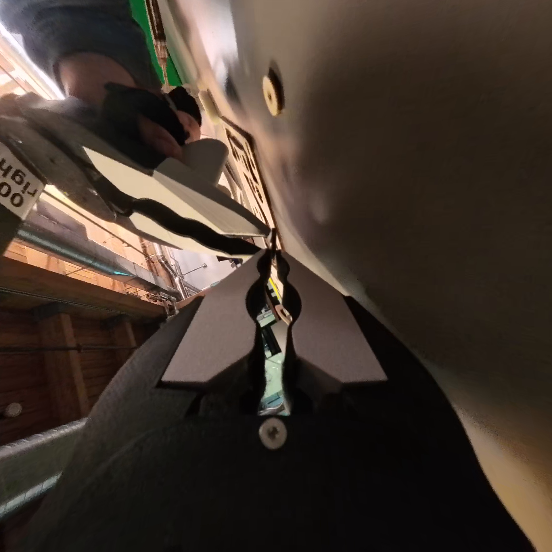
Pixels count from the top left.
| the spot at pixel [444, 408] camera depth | 59 millimetres |
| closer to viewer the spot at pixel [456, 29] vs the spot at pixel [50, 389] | the spot at pixel [456, 29] |
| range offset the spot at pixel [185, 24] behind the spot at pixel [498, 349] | 129 millimetres |
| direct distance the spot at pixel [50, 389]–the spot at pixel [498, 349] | 3985 millimetres |
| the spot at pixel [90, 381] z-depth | 3262 millimetres |
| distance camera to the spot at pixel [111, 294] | 3681 millimetres |
